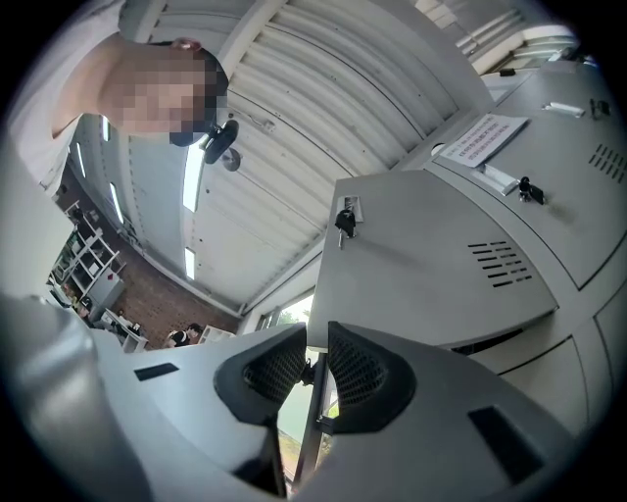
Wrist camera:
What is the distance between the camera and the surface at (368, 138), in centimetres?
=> 108.8 centimetres
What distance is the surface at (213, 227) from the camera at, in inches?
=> 84.2 inches
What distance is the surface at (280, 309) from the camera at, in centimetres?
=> 282.4 centimetres
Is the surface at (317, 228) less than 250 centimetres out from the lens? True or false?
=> True
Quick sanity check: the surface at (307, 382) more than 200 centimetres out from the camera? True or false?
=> False
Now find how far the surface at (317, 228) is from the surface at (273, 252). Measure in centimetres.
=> 85.2 centimetres
